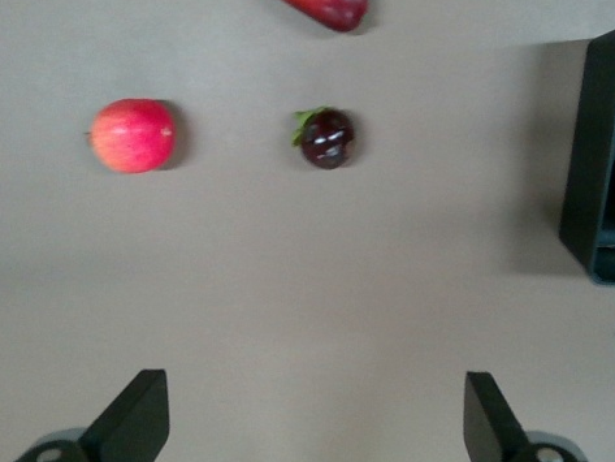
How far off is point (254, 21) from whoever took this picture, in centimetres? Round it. About 52cm from the camera.
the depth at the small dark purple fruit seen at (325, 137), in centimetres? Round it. 49cm or so.
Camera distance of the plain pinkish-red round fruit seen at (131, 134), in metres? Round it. 0.50m or so.
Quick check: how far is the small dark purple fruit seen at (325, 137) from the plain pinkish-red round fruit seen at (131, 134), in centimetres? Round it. ~19cm
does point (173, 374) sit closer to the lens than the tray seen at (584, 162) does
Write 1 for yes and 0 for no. 0
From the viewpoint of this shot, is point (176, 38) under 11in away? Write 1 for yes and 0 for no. 0
